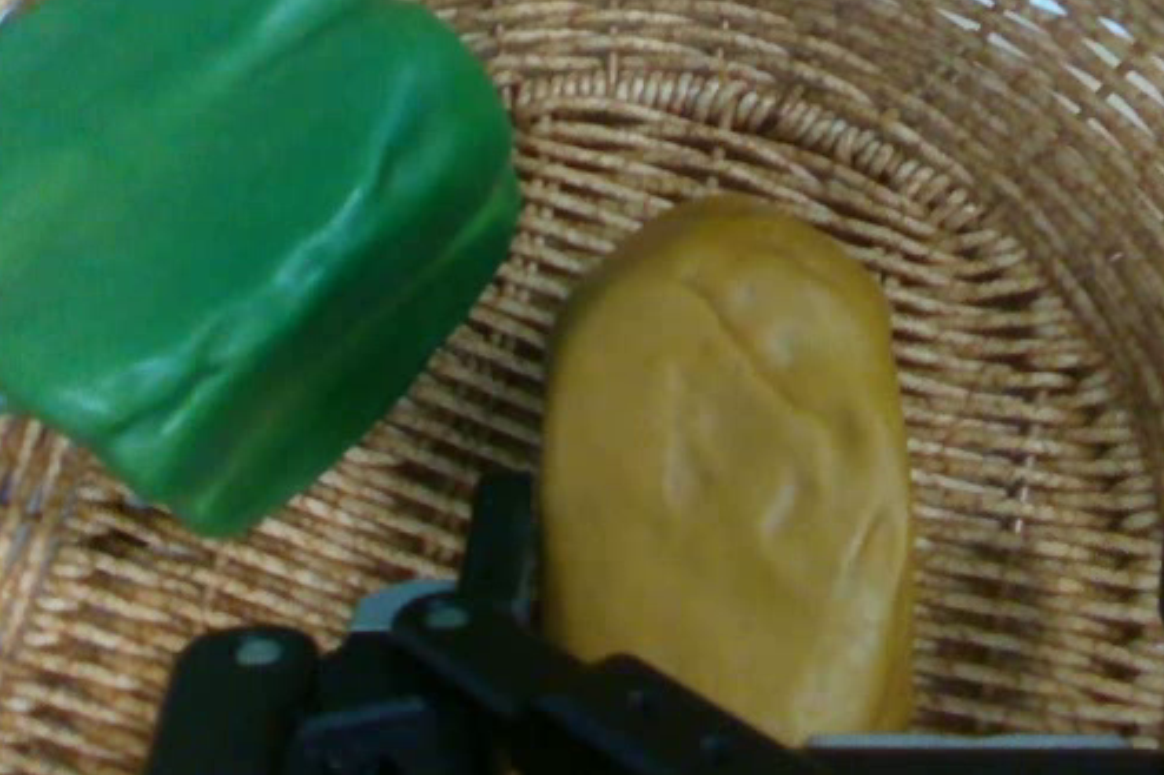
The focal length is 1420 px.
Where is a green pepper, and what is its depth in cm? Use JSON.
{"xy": [194, 283], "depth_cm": 16.3}
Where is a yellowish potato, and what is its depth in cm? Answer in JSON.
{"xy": [731, 462], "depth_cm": 15.9}
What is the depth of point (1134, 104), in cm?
19.9
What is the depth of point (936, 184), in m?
0.21
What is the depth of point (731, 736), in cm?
10.6
